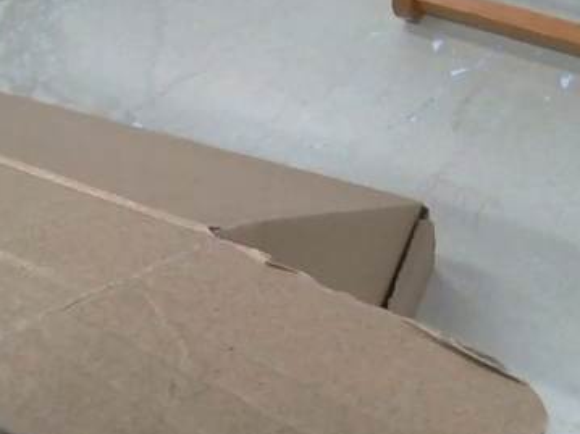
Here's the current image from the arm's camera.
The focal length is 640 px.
I need the actual distance from point (343, 154) to point (311, 47), not the on-screen one. About 75 millimetres.
In this image, is point (118, 41) over 300 millimetres away from the camera? Return a boolean. true
I'm checking: point (235, 54) further than 170 millimetres from the camera? Return a boolean. true
How far away does point (375, 144) sit from the point where this was shot? It's roughly 356 millimetres from the lens.
Need depth of point (311, 47) from the camera. It's 391 millimetres away.
What's the camera's distance to point (404, 34)? About 378 millimetres from the camera.
